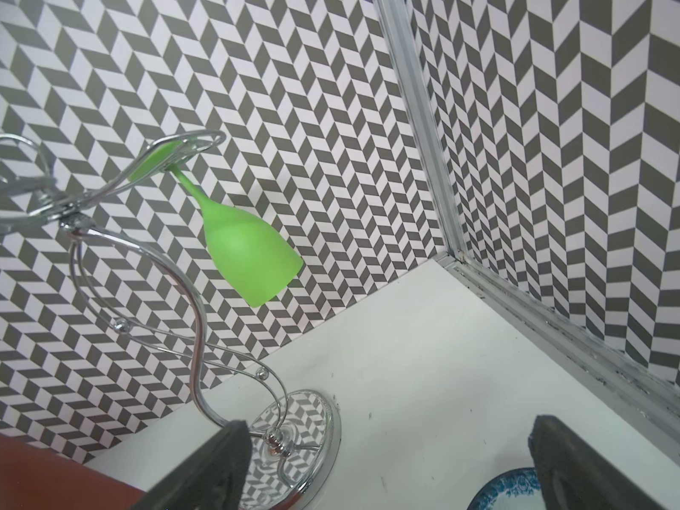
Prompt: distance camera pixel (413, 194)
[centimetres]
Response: Around 52.3 cm

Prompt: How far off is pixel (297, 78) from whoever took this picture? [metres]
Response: Around 0.422 m

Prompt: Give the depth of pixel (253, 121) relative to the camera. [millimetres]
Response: Around 428 mm

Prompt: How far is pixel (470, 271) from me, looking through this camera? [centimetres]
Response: Around 48.1 cm

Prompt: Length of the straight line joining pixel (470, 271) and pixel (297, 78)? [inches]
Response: Around 15.5 in

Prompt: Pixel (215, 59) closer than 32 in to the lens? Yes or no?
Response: Yes

